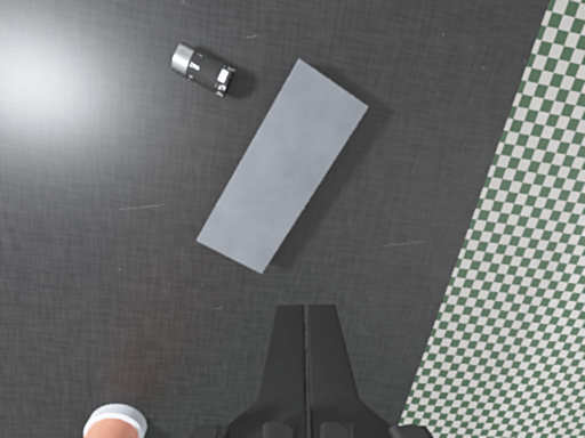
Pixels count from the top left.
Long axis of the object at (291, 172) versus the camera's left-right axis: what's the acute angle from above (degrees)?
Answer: 58°.
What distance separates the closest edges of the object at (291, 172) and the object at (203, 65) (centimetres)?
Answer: 5.3cm.
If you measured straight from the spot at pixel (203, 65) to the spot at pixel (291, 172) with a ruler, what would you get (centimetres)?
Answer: 15.0cm.
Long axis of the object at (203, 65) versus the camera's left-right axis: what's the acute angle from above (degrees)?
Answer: 27°.
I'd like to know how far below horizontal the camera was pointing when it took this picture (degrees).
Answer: 71°.
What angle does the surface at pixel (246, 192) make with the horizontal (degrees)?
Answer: 0°.
